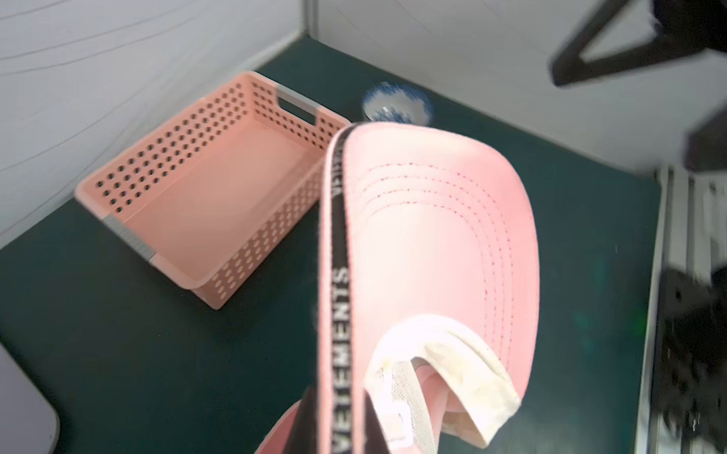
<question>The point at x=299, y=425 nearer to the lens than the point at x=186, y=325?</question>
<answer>Yes.</answer>
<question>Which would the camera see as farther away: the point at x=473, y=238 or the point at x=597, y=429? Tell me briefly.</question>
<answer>The point at x=597, y=429 sits farther back.</answer>
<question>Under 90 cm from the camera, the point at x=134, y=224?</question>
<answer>Yes.</answer>
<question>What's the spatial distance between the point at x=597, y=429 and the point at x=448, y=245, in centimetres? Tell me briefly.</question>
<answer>Roughly 37.2 cm.</answer>
